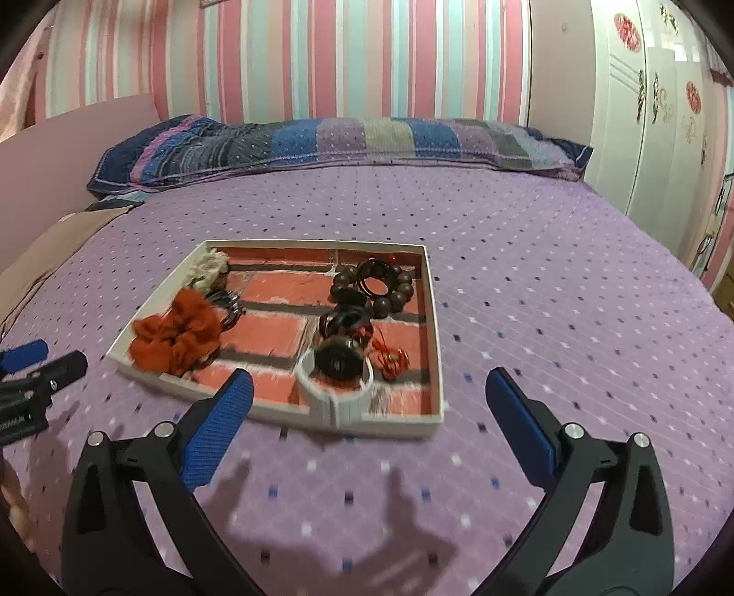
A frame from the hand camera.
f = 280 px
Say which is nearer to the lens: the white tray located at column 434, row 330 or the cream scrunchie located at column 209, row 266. The white tray.
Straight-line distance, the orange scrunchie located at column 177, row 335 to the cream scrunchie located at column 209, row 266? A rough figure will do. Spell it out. Five inches.
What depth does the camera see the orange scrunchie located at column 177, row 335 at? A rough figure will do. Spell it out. Nine inches.
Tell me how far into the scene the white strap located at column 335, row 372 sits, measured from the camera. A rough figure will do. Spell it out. Nine inches.
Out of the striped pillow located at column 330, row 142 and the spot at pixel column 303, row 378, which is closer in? The spot at pixel column 303, row 378.
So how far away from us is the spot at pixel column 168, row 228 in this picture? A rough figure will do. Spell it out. Twenty-one inches.
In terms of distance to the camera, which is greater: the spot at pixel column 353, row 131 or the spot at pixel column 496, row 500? The spot at pixel column 353, row 131.
